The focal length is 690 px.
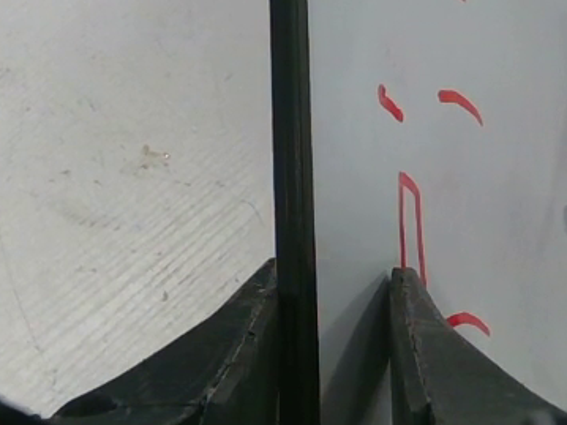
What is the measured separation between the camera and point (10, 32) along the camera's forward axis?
1.261 ft

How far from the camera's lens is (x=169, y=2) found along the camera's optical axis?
0.388 m

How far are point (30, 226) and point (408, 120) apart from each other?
0.257m

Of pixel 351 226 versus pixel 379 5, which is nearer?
pixel 351 226

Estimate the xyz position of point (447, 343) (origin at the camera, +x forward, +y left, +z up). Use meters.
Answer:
(0.098, -0.024, -0.019)

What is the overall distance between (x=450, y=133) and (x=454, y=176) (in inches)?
0.53

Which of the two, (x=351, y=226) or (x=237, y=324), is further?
(x=351, y=226)

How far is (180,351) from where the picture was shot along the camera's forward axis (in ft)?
0.322

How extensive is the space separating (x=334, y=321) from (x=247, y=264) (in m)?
0.239

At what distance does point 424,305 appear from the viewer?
0.384ft

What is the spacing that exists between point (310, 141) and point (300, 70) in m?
0.014

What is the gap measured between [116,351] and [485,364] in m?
0.307

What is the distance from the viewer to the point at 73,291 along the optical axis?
37.3cm

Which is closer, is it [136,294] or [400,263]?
[400,263]

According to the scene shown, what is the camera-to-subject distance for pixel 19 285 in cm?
37.3

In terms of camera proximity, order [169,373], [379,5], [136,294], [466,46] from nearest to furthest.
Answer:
[169,373], [379,5], [466,46], [136,294]

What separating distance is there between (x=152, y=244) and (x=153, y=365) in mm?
287

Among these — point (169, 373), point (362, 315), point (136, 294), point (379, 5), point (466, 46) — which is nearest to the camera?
point (169, 373)

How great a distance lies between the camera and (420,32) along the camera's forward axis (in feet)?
0.636

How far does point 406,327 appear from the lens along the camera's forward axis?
105mm

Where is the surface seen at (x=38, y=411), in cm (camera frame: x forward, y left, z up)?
(36.7, 12.4, -10.2)

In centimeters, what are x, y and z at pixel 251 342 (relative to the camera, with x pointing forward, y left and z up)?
(10.1, 0.4, -1.9)

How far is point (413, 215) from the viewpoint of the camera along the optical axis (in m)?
0.178
